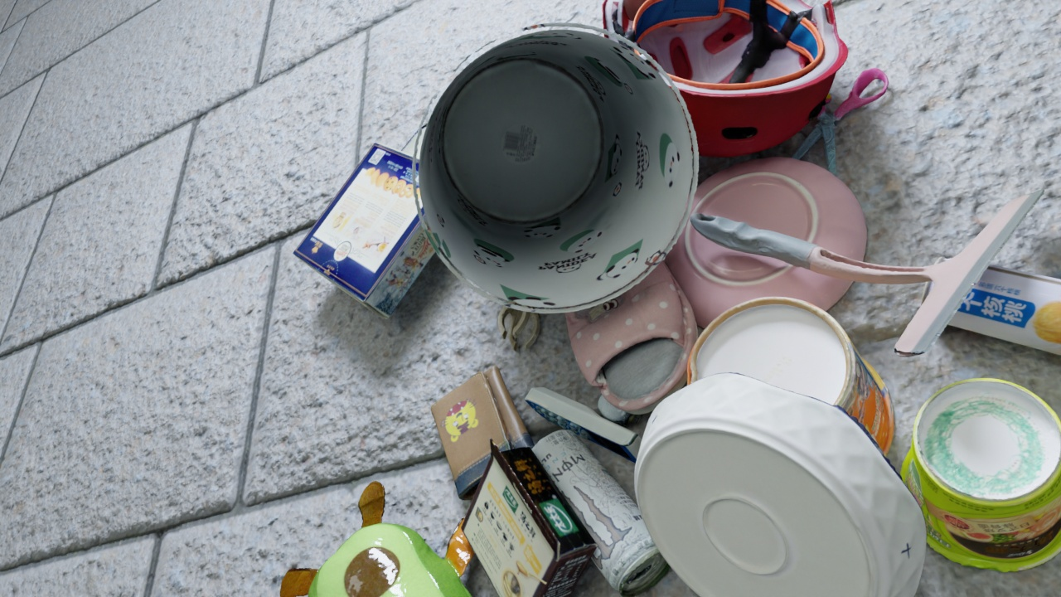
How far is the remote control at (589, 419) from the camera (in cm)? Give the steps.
Edge pixels: (527, 393), (638, 447)
Actual span across the line of sight ≈ 11.4 cm
Span in the image = sqrt((638 - 527)^2 + (447 - 393)^2) = 123 px
Focal length ≈ 760 px
Depth = focal length * actual span / span in the image = 760 * 11.4 / 123 = 70.4 cm
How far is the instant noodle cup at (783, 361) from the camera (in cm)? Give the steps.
Edge pixels: (695, 344), (894, 417)
Actual span across the line of sight ≈ 16.6 cm
Span in the image = sqrt((894 - 695)^2 + (417 - 344)^2) = 212 px
Depth = focal length * actual span / span in the image = 760 * 16.6 / 212 = 59.5 cm
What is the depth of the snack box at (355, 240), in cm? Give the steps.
Edge pixels: (410, 157), (323, 276)
Actual span across the line of sight ≈ 17.8 cm
Span in the image = sqrt((410 - 323)^2 + (276 - 157)^2) = 147 px
Depth = focal length * actual span / span in the image = 760 * 17.8 / 147 = 92.0 cm
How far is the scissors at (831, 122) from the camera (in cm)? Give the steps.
Edge pixels: (885, 74), (827, 168)
Actual span across the line of sight ≈ 10.9 cm
Span in the image = sqrt((885 - 827)^2 + (168 - 74)^2) = 110 px
Depth = focal length * actual span / span in the image = 760 * 10.9 / 110 = 75.3 cm
